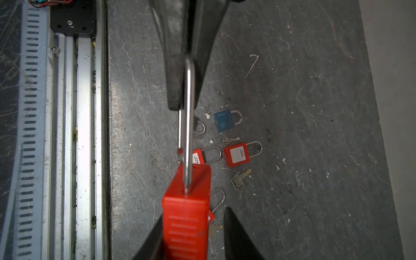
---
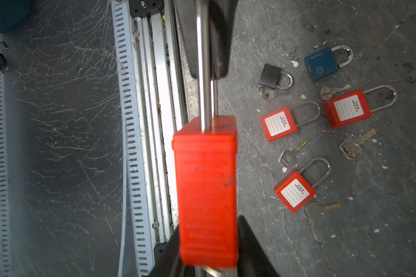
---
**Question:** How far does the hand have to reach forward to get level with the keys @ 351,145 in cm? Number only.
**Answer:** 14.6

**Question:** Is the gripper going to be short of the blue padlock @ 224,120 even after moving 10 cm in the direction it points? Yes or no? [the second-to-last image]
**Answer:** Yes

